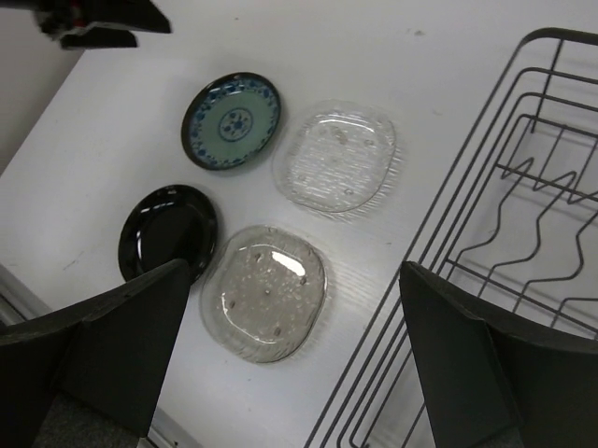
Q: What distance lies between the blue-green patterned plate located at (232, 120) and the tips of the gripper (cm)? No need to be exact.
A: About 40 centimetres.
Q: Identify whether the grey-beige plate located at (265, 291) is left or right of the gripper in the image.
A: Easy: left.
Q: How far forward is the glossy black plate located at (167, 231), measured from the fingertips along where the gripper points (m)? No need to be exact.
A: 0.22 metres from the fingertips.
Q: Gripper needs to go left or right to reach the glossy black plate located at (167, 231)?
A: From what I can see, left.
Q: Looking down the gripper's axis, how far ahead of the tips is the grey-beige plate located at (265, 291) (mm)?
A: Close to 127 millimetres.
